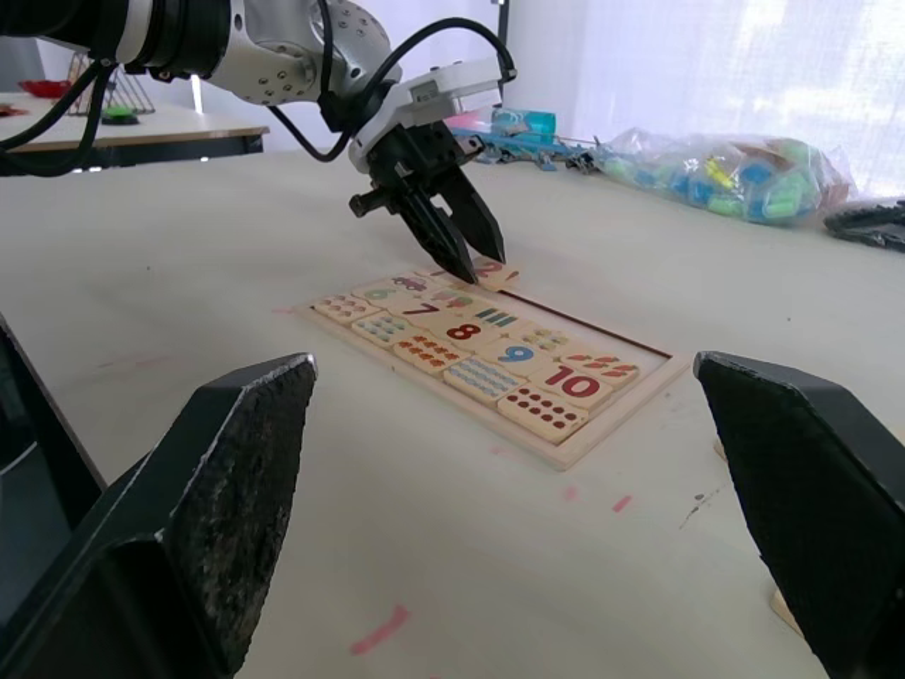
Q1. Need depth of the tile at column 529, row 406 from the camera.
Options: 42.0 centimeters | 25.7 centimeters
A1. 25.7 centimeters

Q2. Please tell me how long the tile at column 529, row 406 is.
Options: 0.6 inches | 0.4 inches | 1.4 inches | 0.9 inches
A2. 1.4 inches

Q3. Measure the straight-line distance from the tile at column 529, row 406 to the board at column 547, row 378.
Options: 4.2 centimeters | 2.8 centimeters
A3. 2.8 centimeters

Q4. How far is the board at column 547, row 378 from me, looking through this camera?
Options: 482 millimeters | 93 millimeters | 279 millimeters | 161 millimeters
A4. 279 millimeters

